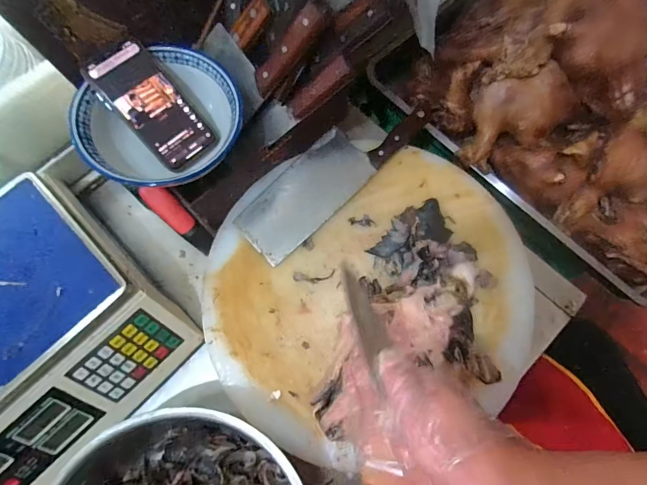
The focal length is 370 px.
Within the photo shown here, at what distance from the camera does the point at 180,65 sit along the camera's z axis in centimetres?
49.4

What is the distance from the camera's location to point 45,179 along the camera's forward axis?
51.6cm

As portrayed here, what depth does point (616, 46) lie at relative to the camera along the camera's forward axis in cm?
44.3

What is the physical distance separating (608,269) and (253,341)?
51.7 centimetres

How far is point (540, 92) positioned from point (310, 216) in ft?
1.202

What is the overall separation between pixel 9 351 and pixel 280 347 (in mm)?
311

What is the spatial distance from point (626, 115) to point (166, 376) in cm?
72.6

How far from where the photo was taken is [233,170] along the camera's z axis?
1.790 ft

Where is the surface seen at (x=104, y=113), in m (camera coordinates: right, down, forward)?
(-0.269, -0.159, 0.472)

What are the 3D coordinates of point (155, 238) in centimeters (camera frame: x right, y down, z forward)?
(-26.0, -0.6, 58.8)

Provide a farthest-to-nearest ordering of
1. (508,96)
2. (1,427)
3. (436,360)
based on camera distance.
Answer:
(508,96) → (1,427) → (436,360)

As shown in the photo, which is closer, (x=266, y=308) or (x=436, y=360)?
(x=436, y=360)

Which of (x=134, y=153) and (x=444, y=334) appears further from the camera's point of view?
(x=134, y=153)

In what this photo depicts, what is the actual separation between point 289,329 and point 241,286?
91mm

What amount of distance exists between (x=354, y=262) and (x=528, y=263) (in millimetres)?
242

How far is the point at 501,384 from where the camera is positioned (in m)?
0.450

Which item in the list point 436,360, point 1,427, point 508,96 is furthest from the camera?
point 508,96

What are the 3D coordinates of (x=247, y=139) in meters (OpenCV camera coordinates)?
(-0.108, -0.148, 0.537)

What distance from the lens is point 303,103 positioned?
0.474 meters

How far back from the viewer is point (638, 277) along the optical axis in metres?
0.497

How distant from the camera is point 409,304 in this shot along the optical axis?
1.344 ft

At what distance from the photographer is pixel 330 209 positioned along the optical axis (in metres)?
0.541

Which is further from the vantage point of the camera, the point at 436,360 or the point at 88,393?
the point at 88,393
